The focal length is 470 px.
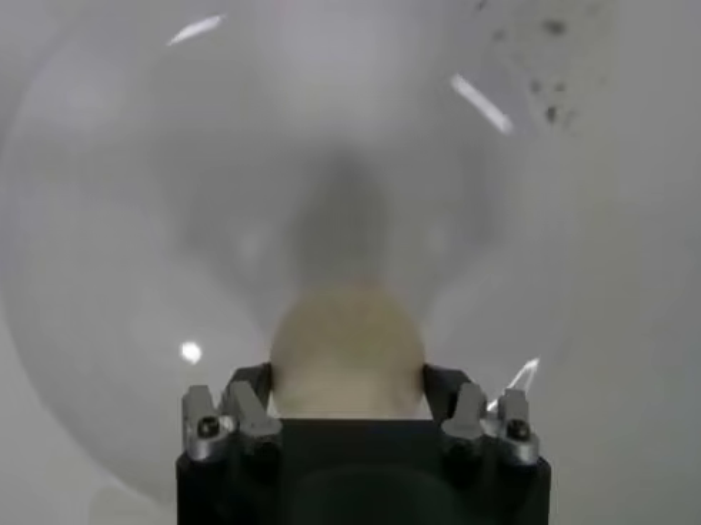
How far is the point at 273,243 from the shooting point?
273 millimetres

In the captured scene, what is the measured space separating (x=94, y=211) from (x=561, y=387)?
0.999ft

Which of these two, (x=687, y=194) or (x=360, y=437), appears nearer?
(x=360, y=437)

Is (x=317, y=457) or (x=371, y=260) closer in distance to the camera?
(x=317, y=457)

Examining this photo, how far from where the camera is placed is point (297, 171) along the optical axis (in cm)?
27.5

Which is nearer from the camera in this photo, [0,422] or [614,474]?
[0,422]

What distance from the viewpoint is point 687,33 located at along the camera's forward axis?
32.4cm

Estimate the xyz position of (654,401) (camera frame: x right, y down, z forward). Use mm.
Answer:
(205, 94, 324)

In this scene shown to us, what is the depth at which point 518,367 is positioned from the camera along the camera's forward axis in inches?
11.85

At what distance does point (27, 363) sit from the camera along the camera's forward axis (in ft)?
0.78

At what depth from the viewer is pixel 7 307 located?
23.2cm

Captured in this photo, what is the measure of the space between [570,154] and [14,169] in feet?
1.07

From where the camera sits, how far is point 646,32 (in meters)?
0.32

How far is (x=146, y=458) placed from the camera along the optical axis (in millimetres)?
258

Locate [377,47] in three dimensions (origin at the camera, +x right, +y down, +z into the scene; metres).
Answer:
(0.015, -0.125, 0.274)

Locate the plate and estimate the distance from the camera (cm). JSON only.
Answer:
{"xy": [120, 214], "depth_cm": 25.2}

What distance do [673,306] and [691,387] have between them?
5.8 cm

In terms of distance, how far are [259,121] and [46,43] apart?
12.6 cm
